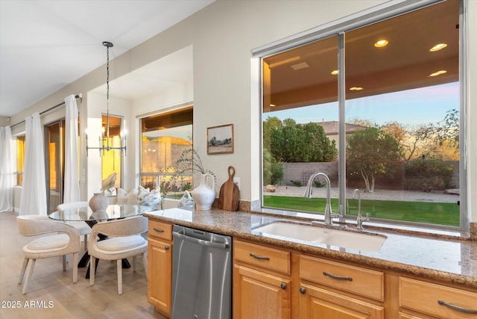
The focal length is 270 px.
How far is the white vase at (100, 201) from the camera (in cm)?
339.3
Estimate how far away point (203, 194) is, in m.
2.527
